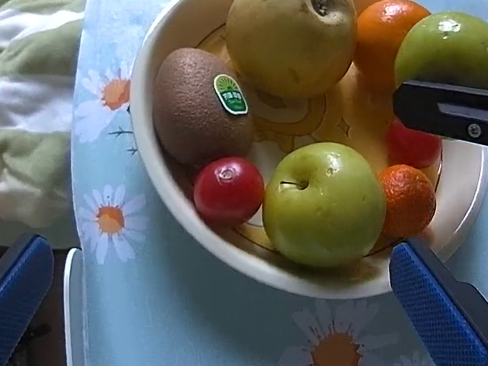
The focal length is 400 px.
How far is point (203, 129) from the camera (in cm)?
17.0
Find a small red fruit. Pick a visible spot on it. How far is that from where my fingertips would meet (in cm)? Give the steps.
Where the fingertips would meet: at (222, 227), depth ≈ 13.1 cm
Small red fruit: at (227, 186), depth ≈ 16.0 cm
Ahead = object depth - fingertip depth = 16.0 - 13.1 = 2.9 cm
Right of the fingertips ≈ 0.2 cm
Down from the fingertips ≈ -0.9 cm
Straight-line distance = sqrt(ahead^2 + right^2 + down^2) = sqrt(2.9^2 + 0.2^2 + (-0.9)^2) = 3.0 cm
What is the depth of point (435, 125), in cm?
13.0
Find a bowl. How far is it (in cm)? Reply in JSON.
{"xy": [350, 116], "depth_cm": 22.4}
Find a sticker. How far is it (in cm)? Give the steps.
Position in the image: (231, 98)
Edge pixels: (219, 74), (240, 115)
Span in the image = sqrt((240 - 219)^2 + (115 - 74)^2) = 46 px
Physical span ≈ 2.1 cm
Depth = focal length * physical span / span in the image = 400 * 2.1 / 46 = 18.3 cm
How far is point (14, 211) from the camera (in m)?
0.374
